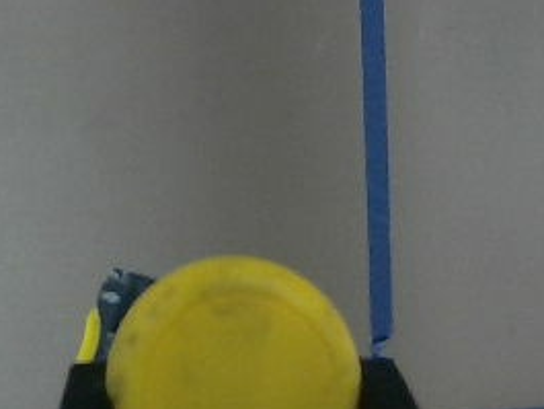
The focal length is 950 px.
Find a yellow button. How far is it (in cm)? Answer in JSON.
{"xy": [235, 368], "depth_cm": 14.3}
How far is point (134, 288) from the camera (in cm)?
22.5
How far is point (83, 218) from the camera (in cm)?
41.6
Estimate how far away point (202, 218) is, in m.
0.416
